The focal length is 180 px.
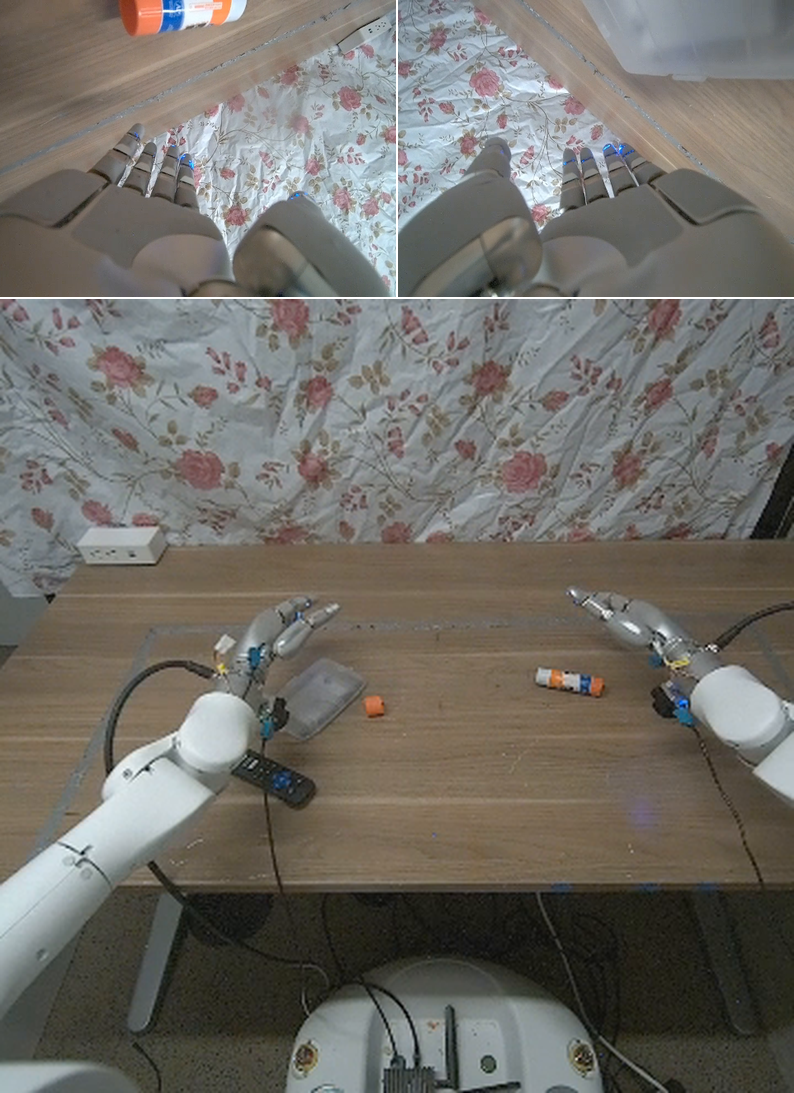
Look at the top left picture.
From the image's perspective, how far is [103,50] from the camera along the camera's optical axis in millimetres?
142

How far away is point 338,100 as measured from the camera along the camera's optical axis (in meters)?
0.65

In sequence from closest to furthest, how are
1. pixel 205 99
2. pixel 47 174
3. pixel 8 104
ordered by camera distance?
pixel 8 104
pixel 47 174
pixel 205 99

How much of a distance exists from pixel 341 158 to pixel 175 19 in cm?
67.5

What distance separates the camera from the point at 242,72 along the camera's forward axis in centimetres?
40.8

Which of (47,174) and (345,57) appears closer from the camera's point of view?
(47,174)

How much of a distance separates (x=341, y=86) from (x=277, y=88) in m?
0.22

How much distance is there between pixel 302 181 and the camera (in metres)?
0.60

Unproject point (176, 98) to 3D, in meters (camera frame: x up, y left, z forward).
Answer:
(0.082, 0.041, 0.330)

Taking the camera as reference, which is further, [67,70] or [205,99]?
[205,99]

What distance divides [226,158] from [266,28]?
13.59 inches

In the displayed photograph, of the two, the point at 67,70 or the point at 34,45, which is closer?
the point at 34,45

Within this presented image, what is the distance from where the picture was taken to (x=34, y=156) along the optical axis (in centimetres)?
23.3

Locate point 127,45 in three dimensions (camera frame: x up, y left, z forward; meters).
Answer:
(0.080, 0.060, 0.153)

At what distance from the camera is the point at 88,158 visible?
0.36m

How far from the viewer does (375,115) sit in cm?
66.4

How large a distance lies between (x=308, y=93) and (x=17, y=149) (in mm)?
735

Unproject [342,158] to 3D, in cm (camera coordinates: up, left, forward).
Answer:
(-3.1, -43.4, 61.6)

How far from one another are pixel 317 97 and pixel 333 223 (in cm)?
35.9

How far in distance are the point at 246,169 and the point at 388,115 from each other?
1.640ft

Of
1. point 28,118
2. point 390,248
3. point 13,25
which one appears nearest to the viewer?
point 13,25

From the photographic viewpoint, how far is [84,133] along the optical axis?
25.5 cm

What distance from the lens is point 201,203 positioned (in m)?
0.53
